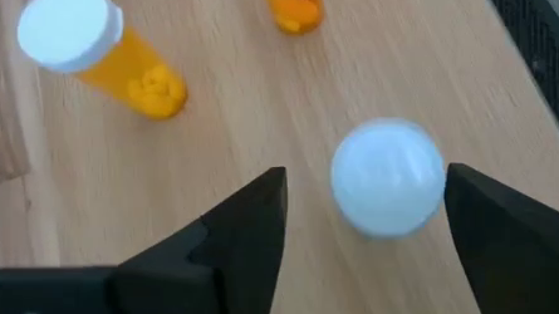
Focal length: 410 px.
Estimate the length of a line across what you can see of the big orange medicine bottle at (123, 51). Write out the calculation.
True size ≈ 5.6 cm
Opposite edges: (27, 6), (180, 78)
Apparent size = √((180 - 27)² + (78 - 6)²) = 169 px
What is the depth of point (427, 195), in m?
0.091
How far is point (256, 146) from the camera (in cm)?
15.8
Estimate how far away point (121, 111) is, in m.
0.167
